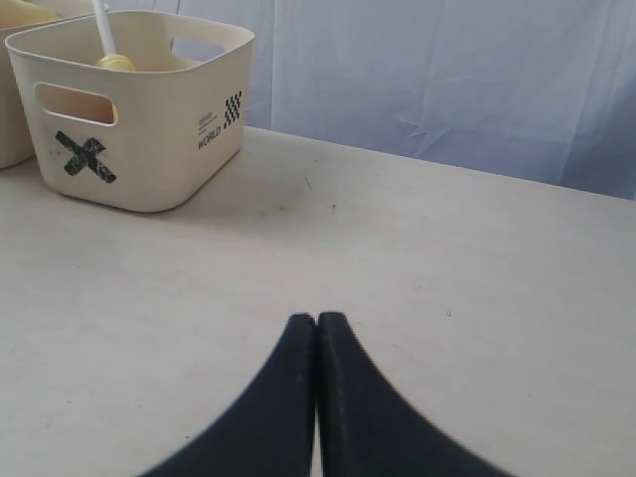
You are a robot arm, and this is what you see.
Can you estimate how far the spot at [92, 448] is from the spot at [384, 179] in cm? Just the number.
43.0
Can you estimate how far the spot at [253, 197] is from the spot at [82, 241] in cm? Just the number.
17.7
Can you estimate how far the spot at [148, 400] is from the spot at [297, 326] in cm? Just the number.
24.1
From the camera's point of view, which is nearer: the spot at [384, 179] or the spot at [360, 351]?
spot at [360, 351]
